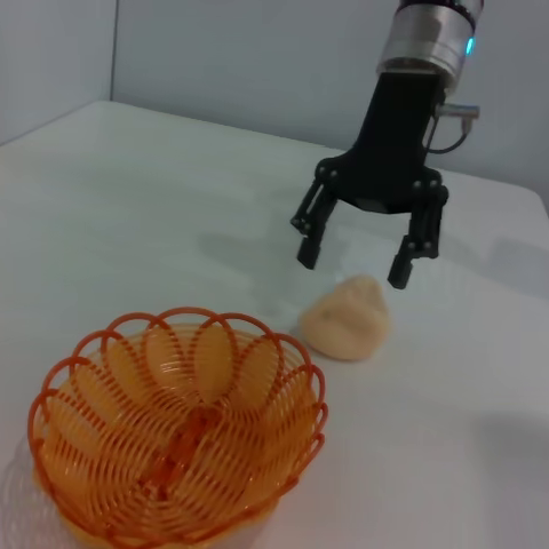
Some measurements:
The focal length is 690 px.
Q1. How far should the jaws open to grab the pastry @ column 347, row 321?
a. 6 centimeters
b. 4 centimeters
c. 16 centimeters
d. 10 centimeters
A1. a

